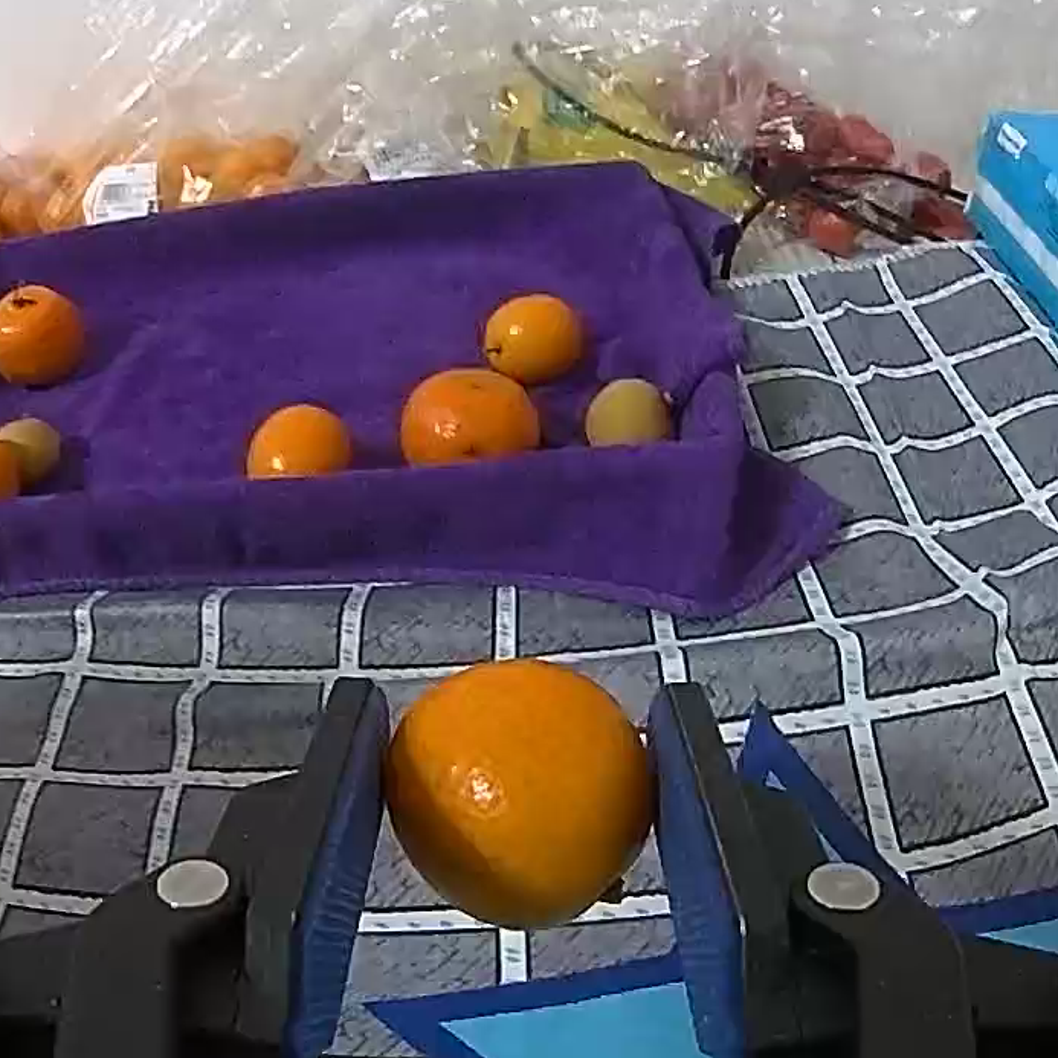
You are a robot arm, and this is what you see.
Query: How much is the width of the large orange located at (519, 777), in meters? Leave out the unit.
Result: 0.031
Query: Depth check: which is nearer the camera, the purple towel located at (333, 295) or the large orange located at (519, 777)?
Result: large orange
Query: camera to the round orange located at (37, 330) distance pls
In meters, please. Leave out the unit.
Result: 0.352
